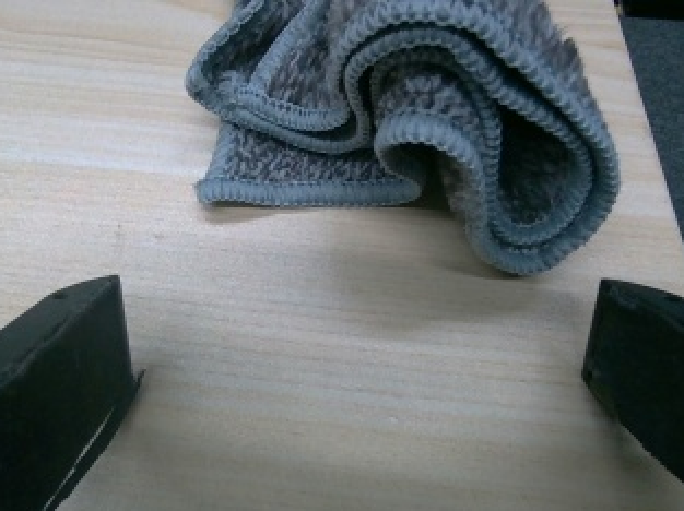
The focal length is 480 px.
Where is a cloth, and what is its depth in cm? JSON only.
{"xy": [420, 99], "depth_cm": 7.9}
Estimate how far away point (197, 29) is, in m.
0.147
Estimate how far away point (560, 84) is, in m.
0.075
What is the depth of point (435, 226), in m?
0.114
